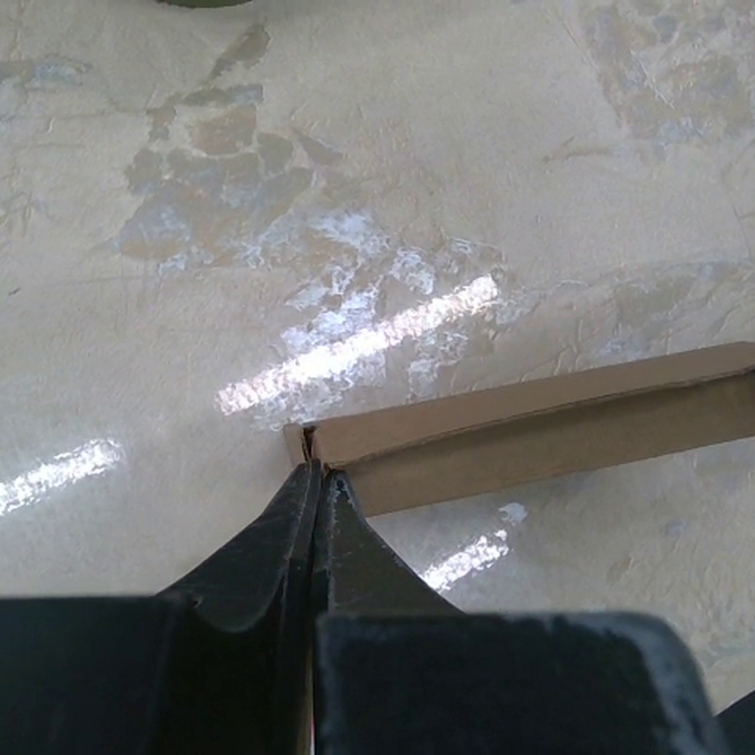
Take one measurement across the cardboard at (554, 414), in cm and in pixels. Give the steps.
True size ≈ 2.6 cm
Endpoints: (547, 377), (565, 473)
Size in pixels = √((565 − 547)² + (473 − 377)²) = 98 px
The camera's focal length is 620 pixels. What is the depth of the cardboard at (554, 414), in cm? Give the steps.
Distance = focal length × true size ÷ size in pixels = 620 × 2.6 ÷ 98 = 16.4 cm
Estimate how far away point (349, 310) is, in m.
0.245
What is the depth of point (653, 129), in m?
0.279
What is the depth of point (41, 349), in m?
0.226
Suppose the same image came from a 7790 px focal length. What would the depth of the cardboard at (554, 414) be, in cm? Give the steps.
Distance = focal length × true size ÷ size in pixels = 7790 × 2.6 ÷ 98 = 206.7 cm
